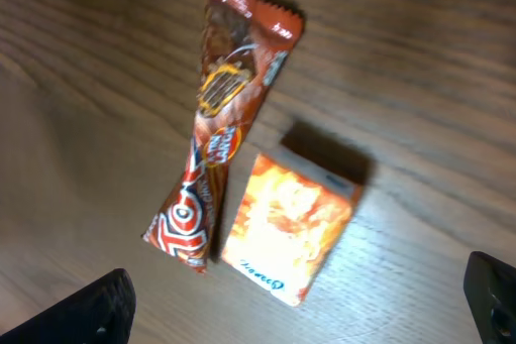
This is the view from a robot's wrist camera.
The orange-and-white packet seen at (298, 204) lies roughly 6.4 cm from the fingertips.
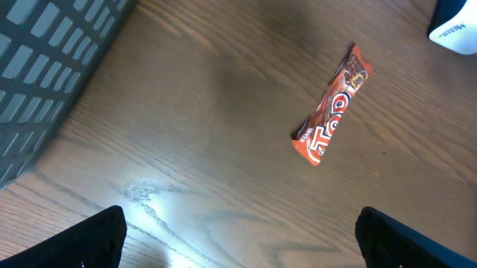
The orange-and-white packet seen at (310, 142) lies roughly 25.6 cm from the fingertips.
